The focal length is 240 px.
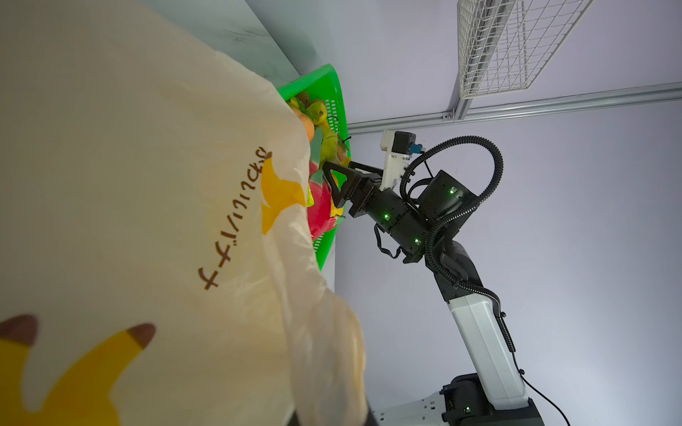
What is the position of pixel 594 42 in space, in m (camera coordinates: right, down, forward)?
(0.520, -0.313, 0.479)

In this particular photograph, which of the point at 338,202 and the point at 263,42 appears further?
the point at 263,42

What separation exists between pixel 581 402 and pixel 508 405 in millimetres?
514

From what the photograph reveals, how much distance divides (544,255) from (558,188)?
183 millimetres

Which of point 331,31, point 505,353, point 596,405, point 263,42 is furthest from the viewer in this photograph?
point 596,405

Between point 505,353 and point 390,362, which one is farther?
point 390,362

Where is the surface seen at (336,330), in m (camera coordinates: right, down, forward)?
(0.001, 0.043, 0.091)

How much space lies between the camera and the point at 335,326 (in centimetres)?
9.3

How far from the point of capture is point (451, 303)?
0.359m

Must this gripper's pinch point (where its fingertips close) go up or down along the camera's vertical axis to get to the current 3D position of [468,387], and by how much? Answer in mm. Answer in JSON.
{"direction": "down", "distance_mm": 240}

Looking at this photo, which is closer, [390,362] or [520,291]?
[520,291]

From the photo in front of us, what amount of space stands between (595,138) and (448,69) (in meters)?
0.476

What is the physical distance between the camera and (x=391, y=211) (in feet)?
1.236

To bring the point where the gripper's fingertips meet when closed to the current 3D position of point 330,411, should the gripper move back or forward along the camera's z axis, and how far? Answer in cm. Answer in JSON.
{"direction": "back", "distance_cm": 3.3}

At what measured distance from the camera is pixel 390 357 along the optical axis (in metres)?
0.789

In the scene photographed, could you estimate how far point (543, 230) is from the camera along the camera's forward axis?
2.238 ft

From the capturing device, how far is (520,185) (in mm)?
707

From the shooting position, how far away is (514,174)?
0.713 m

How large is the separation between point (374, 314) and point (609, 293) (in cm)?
62.8

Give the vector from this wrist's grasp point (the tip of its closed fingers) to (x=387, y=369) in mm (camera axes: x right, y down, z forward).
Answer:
(173, 441, 696)

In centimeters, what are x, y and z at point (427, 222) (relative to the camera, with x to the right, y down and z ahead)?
(14.2, 1.8, 36.9)

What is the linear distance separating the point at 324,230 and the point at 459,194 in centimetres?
19.8

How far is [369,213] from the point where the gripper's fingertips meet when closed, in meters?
0.314

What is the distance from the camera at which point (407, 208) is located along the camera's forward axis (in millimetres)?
379

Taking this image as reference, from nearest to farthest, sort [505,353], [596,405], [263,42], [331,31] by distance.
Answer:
[505,353] → [263,42] → [331,31] → [596,405]

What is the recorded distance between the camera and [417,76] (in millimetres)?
594

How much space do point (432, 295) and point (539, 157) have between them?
1.615 ft
